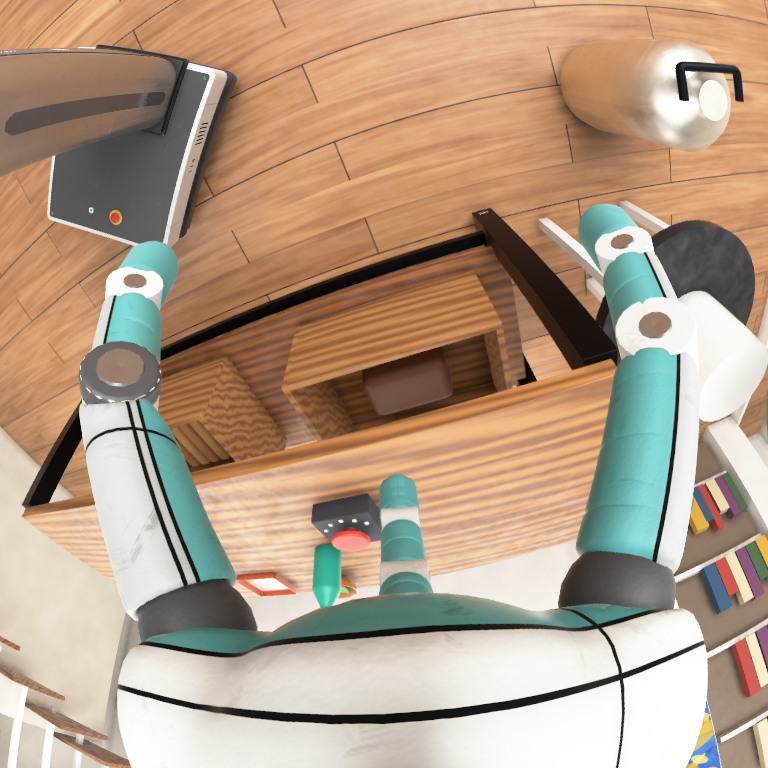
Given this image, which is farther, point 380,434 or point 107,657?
point 107,657

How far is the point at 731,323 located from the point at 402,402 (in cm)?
93.9

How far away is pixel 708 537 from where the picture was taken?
5.518ft

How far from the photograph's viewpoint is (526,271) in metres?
0.856

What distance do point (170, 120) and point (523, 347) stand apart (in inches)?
60.28

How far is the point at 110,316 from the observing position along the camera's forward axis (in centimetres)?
7.6

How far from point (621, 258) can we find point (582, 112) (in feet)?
4.201

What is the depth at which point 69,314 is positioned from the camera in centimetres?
138.0

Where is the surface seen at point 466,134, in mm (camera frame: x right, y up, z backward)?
(261, 789, -1065)

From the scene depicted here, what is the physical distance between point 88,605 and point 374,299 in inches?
120.40

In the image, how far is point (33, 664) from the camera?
1388 mm

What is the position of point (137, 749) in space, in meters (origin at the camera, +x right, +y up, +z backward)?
(-0.028, -0.042, -0.025)

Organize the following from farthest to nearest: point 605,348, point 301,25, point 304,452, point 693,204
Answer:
point 693,204, point 301,25, point 304,452, point 605,348

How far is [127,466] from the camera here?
0.054 metres

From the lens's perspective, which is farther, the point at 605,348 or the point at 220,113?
the point at 220,113

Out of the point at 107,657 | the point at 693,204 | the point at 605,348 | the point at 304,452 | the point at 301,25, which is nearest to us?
the point at 605,348

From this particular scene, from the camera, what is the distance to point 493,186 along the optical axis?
1.180 meters

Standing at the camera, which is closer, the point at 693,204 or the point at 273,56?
the point at 273,56

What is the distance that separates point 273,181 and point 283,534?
105.6 cm

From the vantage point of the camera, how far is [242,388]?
4.398ft

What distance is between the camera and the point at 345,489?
2.403ft

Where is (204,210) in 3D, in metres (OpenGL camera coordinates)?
(-0.619, 0.598, -1.181)

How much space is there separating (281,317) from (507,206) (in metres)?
0.849
